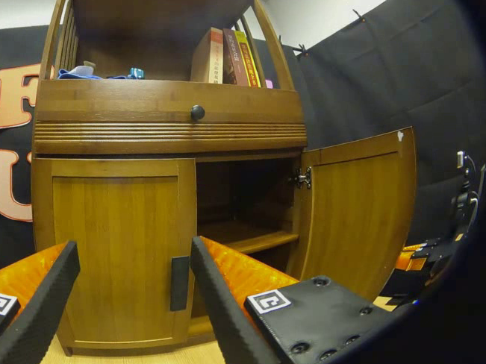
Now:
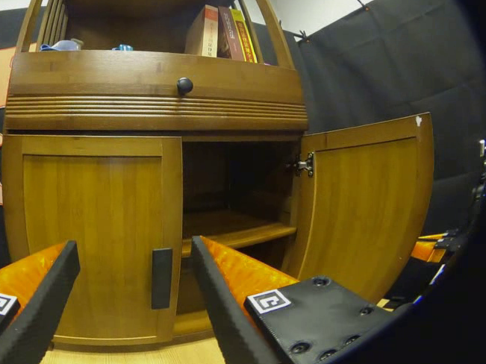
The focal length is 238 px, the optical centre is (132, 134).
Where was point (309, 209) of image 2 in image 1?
[308, 219]
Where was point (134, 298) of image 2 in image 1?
[153, 303]
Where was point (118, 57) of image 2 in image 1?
[136, 86]
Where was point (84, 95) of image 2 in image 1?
[107, 122]
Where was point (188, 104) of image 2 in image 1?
[200, 128]
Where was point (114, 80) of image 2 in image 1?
[134, 108]
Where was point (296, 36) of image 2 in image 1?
[296, 50]
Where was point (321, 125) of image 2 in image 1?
[320, 139]
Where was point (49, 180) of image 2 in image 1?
[77, 200]
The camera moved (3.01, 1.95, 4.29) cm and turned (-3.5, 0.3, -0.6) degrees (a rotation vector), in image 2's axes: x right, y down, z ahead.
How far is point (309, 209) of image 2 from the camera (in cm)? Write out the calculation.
Match in image 1: (308, 219)
Lens distortion: too large to triangulate
Depth ≈ 34.4 cm
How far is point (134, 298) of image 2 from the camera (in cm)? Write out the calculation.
Match in image 1: (153, 303)
Lens distortion: too large to triangulate
Depth ≈ 31.4 cm
